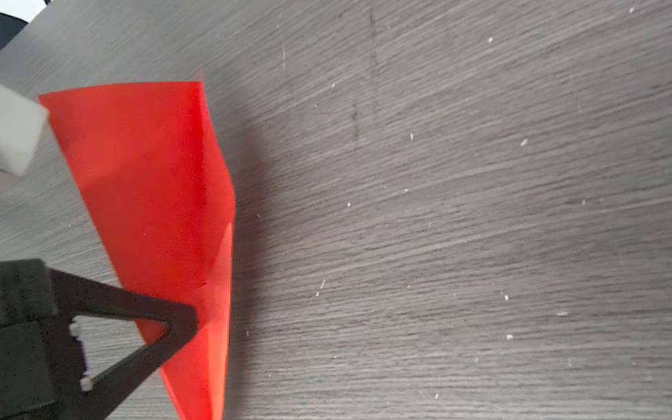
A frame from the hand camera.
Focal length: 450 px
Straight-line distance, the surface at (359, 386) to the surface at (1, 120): one hundred seventy-three millimetres.
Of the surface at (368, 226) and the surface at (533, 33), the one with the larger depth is the surface at (368, 226).
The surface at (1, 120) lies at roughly two hundred one millimetres from the camera.
